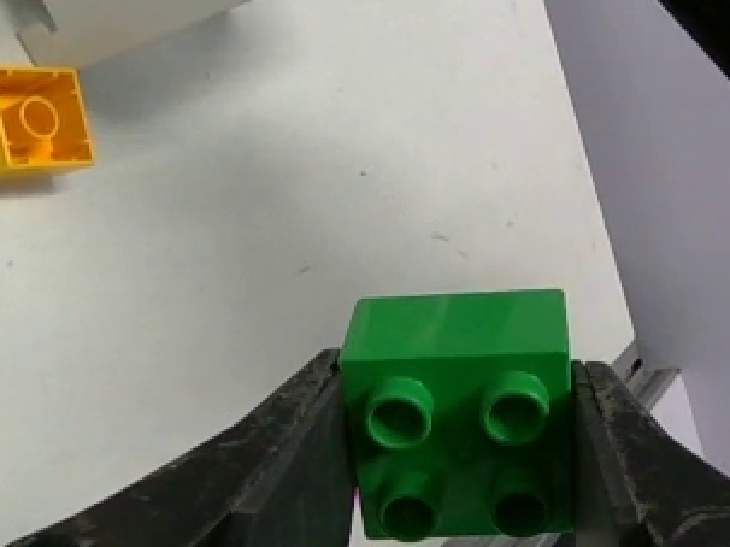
Operator: Need depth of pixel [511, 210] from the camera. Measure in cm.
Robot: The camera sees pixel [511, 210] at a depth of 59.6 centimeters.
Operator: Find which of pixel [458, 3] and pixel [437, 328] lies farther from the camera.
Robot: Out of pixel [458, 3] and pixel [437, 328], the one further from the camera is pixel [458, 3].
Operator: Tell me if pixel [490, 27] is beyond 100 centimeters from the camera.
Robot: no
Operator: Give me the depth of pixel [497, 261]. Measure in cm.
Robot: Pixel [497, 261] has a depth from the camera of 57.0 centimeters.
Operator: Camera-to-pixel [514, 126] range, in cm?
Robot: From the viewpoint of this photo, pixel [514, 126] is 61.9 centimeters away.
